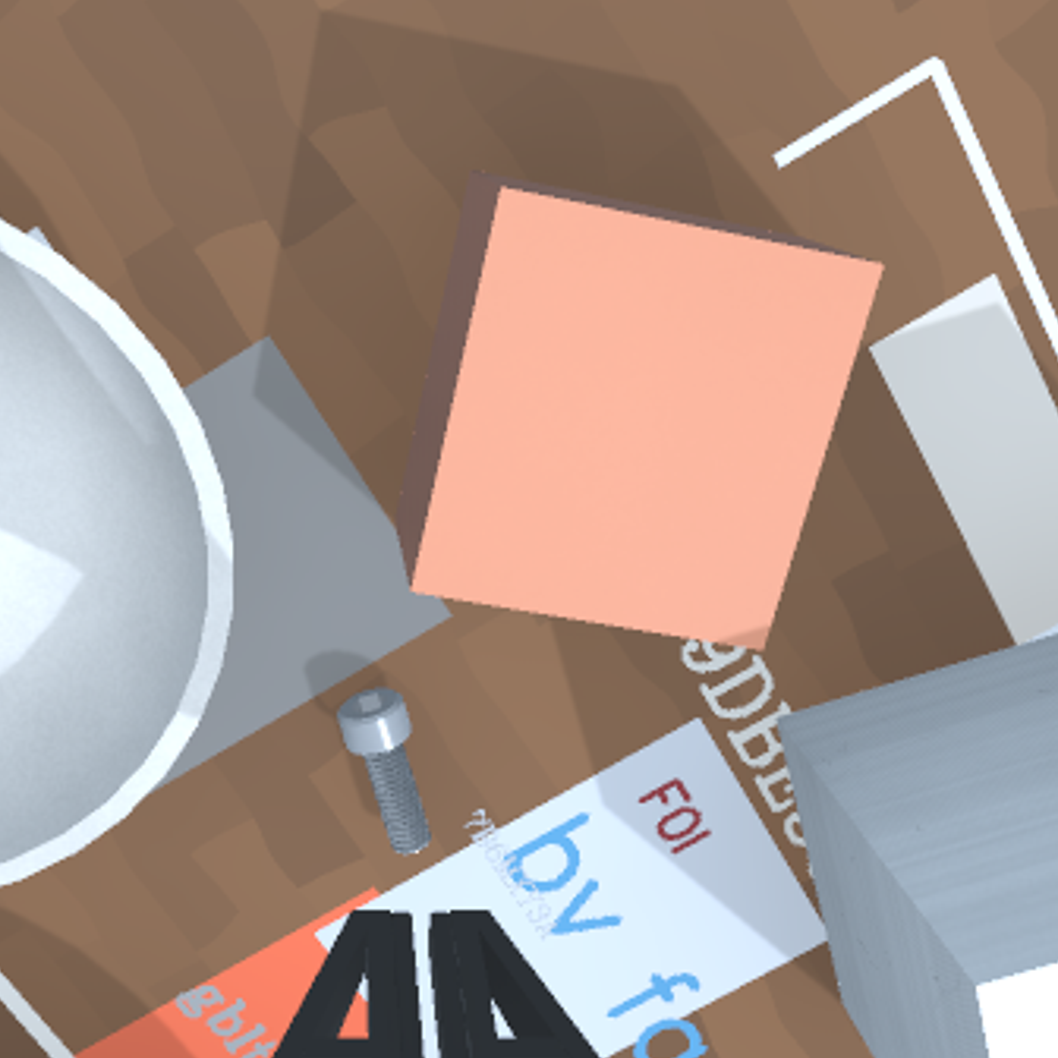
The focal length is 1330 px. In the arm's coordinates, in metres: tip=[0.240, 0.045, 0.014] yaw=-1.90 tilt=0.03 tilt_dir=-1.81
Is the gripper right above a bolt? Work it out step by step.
Bolt: pixel (385, 763)
Going straight down, the gripper lands at: (393, 749)
Gap right in the picture: about -0.001 m
Gap up in the picture: about -0.001 m
Picture right, in the arm's axes = (cos(yaw), sin(yaw)) = (cos(-1.90), sin(-1.90)) = (-0.323, -0.946)
Picture up, in the arm's axes = (-sin(yaw), cos(yaw)) = (0.946, -0.323)
Move = gap right * picture right + gap up * picture up = -0.001 * (-0.323, -0.946) + (-0.001) * (0.946, -0.323) = (-0.001, 0.001) m
Target = tip + move = (0.240, 0.045) + (-0.001, 0.001) = (0.239, 0.046) m
Length of the move = sqrt((-0.001)^2 + 0.001^2) = 0.001 m
Lined up (within 0.02 m)? 0.001 < 0.02, so yes
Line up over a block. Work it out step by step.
Block: pixel (625, 410)
Going straight down, the gripper lands at: (393, 749)
Gap right in the picture: about 0.023 m
Gap up in the picture: about 0.053 m
Picture right, in the arm's axes = (cos(yaw), sin(yaw)) = (cos(-1.90), sin(-1.90)) = (-0.323, -0.946)
Picture up, in the arm's axes = (-sin(yaw), cos(yaw)) = (0.946, -0.323)
Move = gap right * picture right + gap up * picture up = 0.023 * (-0.323, -0.946) + 0.053 * (0.946, -0.323) = (0.043, -0.039) m
Target = tip + move = (0.240, 0.045) + (0.043, -0.039) = (0.283, 0.006) m
Length of the move = sqrt(0.043^2 + (-0.039)^2) = 0.058 m
Already lined up (within 0.02 m)? 0.058 >= 0.02, so no
